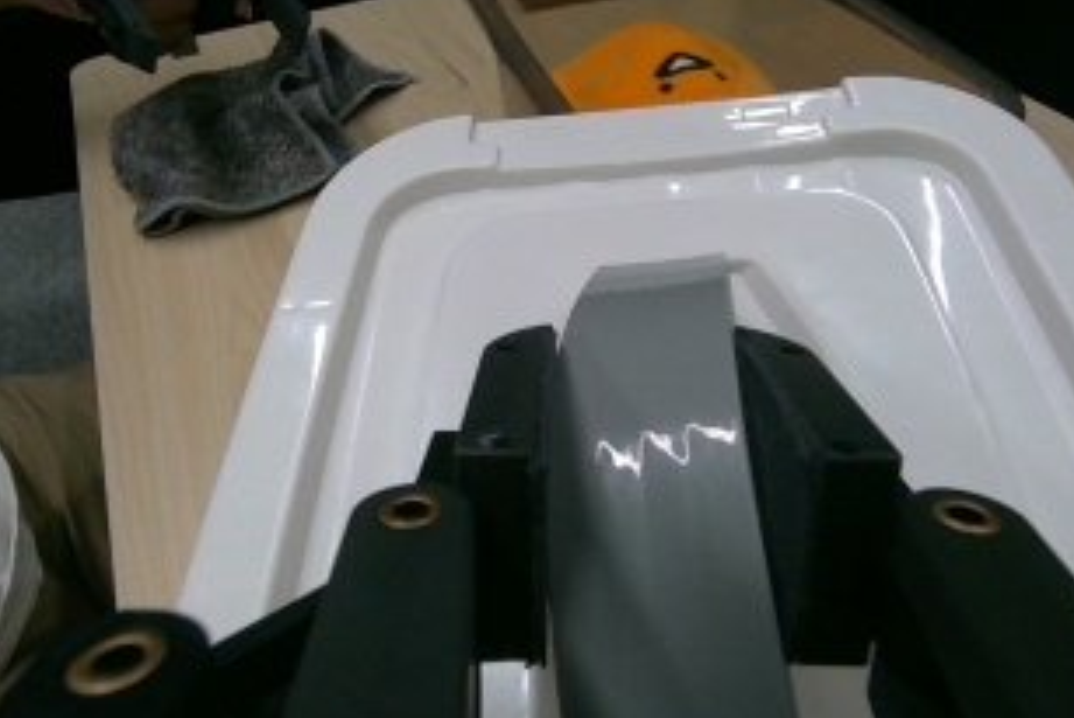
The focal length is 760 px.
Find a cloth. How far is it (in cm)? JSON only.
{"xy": [229, 145], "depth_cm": 46.4}
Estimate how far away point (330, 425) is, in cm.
13.4
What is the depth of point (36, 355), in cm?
131.3
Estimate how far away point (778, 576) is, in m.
0.08
